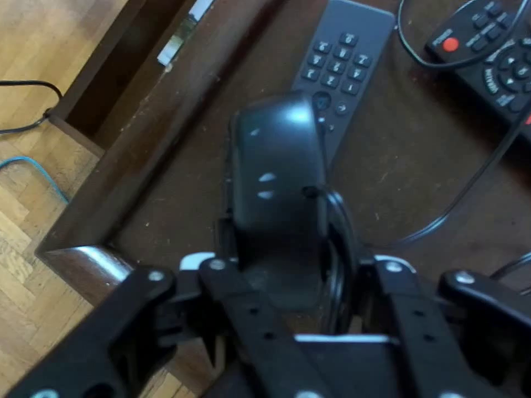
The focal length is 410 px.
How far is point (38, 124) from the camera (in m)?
1.06
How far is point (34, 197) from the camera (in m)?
1.04
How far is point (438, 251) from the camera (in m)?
0.26
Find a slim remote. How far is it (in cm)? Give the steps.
Position in the image: (355, 28)
Edges: (302, 62), (364, 90)
Apparent size = sqrt((364 - 302)**2 + (90 - 62)**2) = 68 px
Actual size ~ 4.3 cm
Depth = focal length * actual size / apparent size = 410 * 4.3 / 68 = 25.9 cm
